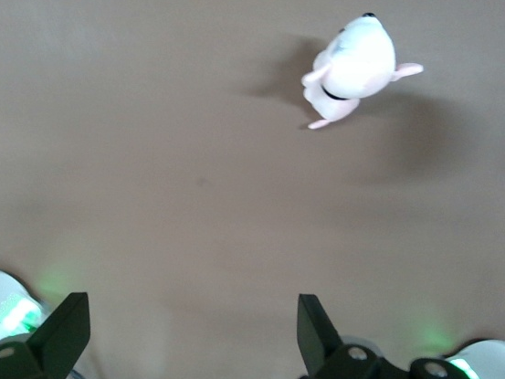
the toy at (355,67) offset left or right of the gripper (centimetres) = 20.0 to the right
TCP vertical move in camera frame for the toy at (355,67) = up
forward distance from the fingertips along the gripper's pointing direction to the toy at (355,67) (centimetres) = 33.2
